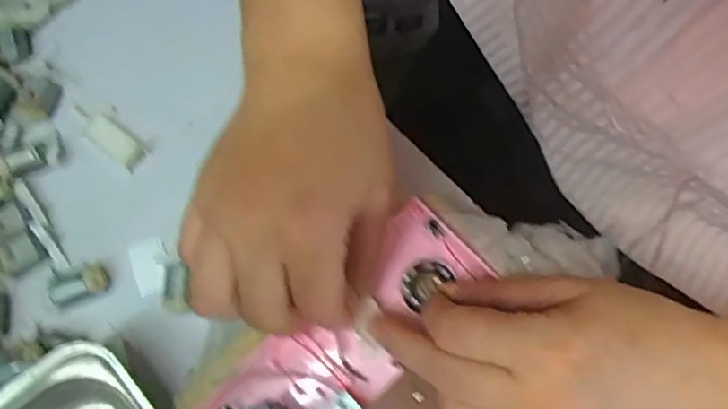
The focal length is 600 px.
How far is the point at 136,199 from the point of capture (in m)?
0.358

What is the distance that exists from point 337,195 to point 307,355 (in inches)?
4.16

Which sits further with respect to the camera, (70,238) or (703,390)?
(70,238)

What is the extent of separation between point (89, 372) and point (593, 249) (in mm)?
267

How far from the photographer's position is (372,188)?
25.1 centimetres

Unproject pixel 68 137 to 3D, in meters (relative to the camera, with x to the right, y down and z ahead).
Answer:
(-0.181, -0.041, 0.365)

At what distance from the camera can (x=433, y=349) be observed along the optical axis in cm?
26.2

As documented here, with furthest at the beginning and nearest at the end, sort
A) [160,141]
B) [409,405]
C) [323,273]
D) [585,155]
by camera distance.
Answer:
[160,141]
[585,155]
[409,405]
[323,273]

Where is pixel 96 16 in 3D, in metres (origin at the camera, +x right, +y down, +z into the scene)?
(-0.174, -0.122, 0.388)

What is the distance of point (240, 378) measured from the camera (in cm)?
30.1

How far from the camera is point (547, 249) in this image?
0.315 meters

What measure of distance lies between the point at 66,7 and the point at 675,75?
358 mm

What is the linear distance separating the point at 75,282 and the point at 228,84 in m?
0.149

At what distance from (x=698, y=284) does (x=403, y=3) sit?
2.159 feet

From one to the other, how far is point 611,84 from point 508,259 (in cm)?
10.0

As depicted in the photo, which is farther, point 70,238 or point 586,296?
point 70,238

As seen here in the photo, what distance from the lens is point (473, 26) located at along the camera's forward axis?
1.186ft

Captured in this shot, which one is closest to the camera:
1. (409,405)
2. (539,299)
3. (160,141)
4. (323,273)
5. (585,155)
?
(323,273)

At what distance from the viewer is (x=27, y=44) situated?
1.233 ft

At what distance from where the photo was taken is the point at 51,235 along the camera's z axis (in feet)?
1.139

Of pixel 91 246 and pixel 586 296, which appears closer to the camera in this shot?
pixel 586 296

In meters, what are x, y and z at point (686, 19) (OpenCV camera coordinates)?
(0.122, -0.070, 0.226)

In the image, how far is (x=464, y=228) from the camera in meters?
0.311
